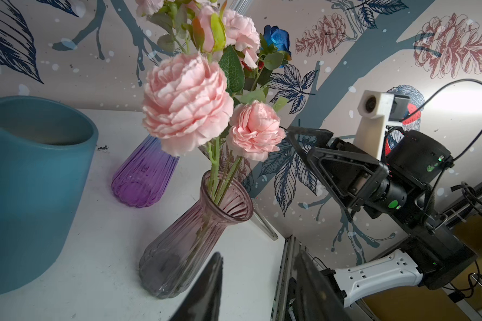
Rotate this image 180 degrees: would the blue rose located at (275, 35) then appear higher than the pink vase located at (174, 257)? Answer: No.
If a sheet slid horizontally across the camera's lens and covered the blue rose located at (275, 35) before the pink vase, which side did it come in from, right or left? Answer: Right.
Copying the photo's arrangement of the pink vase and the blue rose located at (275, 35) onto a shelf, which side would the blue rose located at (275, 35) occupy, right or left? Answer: Right.
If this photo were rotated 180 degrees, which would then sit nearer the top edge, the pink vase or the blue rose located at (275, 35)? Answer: The pink vase.
